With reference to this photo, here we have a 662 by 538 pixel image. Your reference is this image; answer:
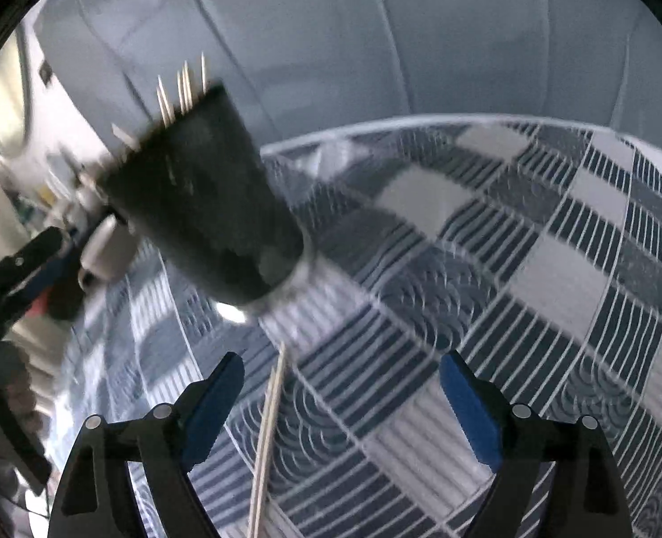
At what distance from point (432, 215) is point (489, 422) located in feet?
0.638

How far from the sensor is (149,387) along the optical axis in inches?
8.45

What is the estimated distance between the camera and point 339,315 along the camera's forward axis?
201mm

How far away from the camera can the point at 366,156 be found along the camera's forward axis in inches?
12.23

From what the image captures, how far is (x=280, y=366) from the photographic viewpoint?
18.7 centimetres

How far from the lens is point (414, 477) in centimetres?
12.0

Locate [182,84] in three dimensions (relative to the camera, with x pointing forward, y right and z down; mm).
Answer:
(150, -112, -140)

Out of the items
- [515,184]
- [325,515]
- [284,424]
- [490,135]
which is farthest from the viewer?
[490,135]

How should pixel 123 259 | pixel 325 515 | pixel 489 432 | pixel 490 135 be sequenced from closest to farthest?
1. pixel 489 432
2. pixel 325 515
3. pixel 490 135
4. pixel 123 259

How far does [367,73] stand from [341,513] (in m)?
0.430

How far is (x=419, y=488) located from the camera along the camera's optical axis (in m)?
0.115

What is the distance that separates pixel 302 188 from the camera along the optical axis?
312 mm

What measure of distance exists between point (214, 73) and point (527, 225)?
1.389ft

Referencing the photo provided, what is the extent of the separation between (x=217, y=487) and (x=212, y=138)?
0.773ft

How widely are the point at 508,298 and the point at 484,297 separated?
0.018 m

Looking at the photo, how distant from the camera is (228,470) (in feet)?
0.494

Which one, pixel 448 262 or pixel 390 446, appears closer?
pixel 390 446

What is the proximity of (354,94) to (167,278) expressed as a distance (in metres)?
0.337

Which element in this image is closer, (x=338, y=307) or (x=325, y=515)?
(x=325, y=515)

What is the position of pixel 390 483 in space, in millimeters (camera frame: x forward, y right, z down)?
(122, 34, 126)

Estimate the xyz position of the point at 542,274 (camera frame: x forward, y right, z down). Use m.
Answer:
(0.164, 0.160, 0.002)

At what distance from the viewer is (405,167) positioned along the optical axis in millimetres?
277
